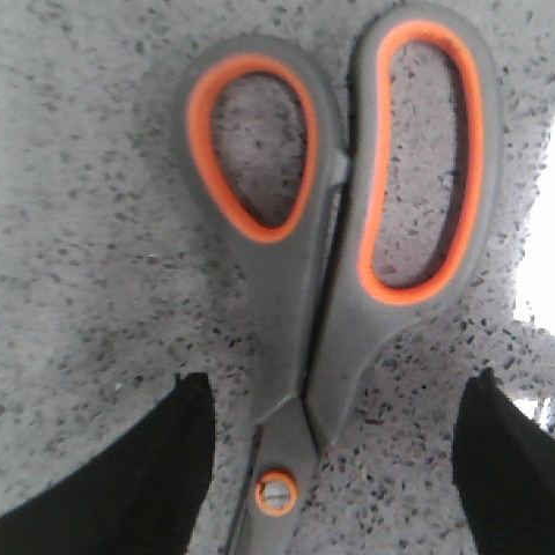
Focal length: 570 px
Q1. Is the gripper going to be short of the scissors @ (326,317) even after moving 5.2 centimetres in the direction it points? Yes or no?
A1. No.

